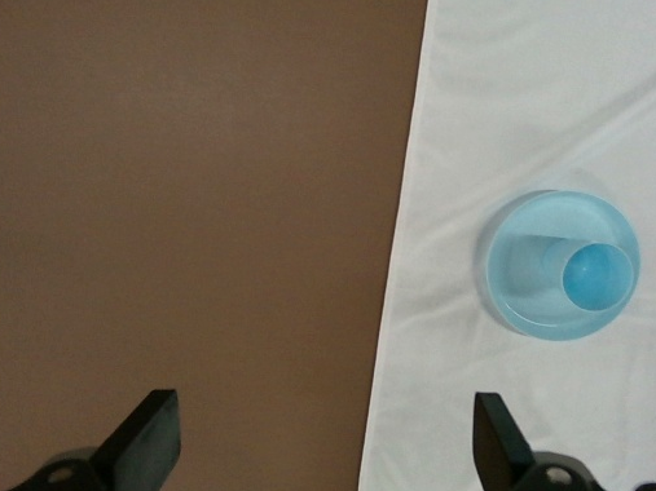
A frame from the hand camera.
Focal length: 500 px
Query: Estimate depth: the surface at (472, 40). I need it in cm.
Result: Estimated at 56.0 cm.
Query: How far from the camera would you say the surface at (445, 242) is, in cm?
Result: It's roughly 60.2 cm from the lens.
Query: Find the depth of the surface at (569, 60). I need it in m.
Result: The surface at (569, 60) sits about 0.556 m away.
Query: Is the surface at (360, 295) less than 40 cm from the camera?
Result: Nope.
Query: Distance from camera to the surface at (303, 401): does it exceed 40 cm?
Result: Yep.
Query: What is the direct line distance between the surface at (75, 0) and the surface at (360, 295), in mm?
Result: It's about 476 mm.
